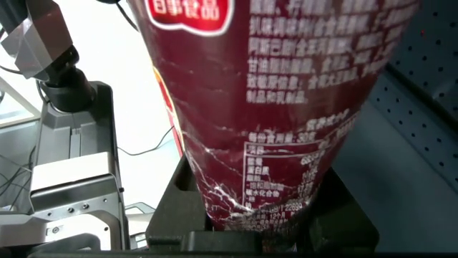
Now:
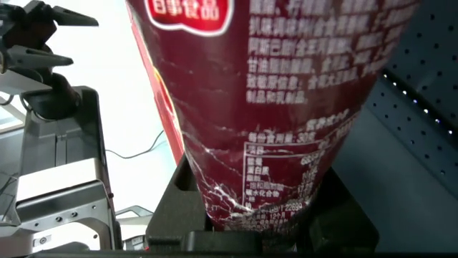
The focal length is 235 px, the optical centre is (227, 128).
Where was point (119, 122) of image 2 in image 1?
[127, 119]
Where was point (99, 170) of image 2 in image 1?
[112, 164]
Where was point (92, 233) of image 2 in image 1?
[103, 225]
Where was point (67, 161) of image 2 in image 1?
[81, 154]
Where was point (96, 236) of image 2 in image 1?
[107, 229]
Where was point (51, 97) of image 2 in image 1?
[68, 91]
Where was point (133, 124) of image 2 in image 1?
[141, 121]
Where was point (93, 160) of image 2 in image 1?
[106, 154]
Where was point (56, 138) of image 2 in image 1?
[70, 131]
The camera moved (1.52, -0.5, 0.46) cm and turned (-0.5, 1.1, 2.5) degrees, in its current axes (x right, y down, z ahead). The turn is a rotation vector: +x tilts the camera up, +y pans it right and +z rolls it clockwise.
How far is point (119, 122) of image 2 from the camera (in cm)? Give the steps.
Match in image 1: (127, 119)
Lens distortion: small
Corrected for the turn = (127, 119) rotated by (0.5, -1.1, -2.5) degrees = (121, 121)
Parallax in x = 121 - 119 = 2 px, too small to triangulate
Estimated depth: about 148.1 cm
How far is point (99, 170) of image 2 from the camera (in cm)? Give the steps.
Match in image 1: (112, 164)
Lens distortion: small
Corrected for the turn = (112, 164) rotated by (0.5, -1.1, -2.5) degrees = (108, 167)
Parallax in x = 108 - 99 = 9 px, too small to triangulate
Estimated depth: about 46.0 cm
